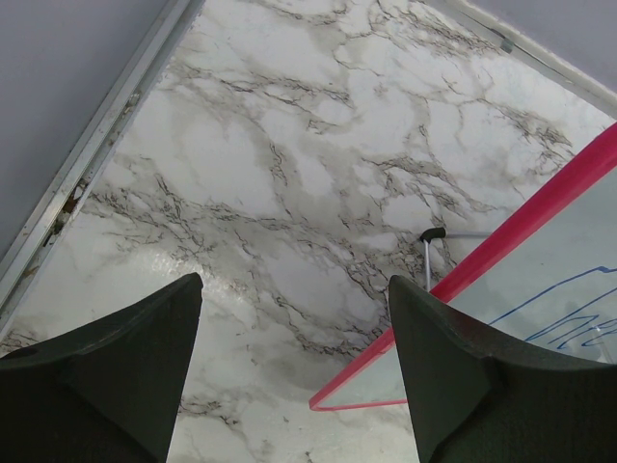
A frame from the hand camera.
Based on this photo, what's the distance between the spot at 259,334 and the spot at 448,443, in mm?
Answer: 244 millimeters
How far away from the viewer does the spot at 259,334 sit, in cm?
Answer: 31.6 centimeters
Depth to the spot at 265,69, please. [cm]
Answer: 36.2 centimeters
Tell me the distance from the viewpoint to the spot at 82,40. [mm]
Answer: 297 millimeters
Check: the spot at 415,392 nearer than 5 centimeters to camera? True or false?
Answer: false
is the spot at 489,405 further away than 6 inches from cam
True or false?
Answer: false
